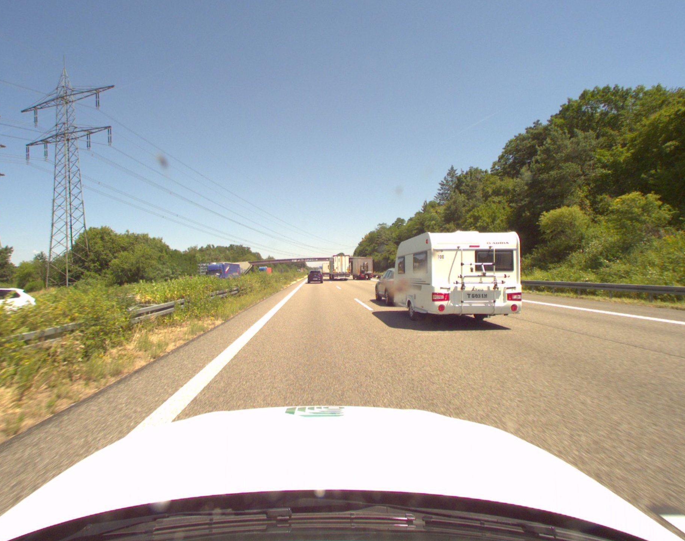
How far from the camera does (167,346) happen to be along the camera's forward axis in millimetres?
7178

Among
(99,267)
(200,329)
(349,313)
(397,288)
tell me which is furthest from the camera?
(99,267)

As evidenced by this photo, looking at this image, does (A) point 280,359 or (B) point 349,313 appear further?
(B) point 349,313

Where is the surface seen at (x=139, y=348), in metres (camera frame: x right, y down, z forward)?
(-4.05, 1.52, 6.88)

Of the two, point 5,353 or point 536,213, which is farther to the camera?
point 536,213

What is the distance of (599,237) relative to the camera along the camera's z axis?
2836 centimetres

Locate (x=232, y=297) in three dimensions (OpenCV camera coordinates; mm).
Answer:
(-5059, 1216, 16079)

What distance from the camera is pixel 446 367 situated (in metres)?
5.80

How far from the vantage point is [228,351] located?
6.89 m

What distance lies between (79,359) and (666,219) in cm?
2847

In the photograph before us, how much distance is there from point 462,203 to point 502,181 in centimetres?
1056

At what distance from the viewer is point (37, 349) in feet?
16.4

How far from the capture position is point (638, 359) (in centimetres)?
640

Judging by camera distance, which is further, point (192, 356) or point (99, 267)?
point (99, 267)

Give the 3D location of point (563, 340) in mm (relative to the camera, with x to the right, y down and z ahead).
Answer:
(4501, 1428, 8023)

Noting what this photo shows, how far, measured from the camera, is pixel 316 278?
44931 millimetres

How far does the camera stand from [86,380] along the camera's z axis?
4.74 metres

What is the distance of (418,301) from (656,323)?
242 inches

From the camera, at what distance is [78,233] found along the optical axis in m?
71.6

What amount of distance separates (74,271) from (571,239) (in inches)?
3039

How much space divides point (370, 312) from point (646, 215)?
18107 millimetres

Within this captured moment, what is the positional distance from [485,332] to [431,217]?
216 ft

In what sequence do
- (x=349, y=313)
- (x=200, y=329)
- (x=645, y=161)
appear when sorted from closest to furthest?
(x=200, y=329) < (x=349, y=313) < (x=645, y=161)
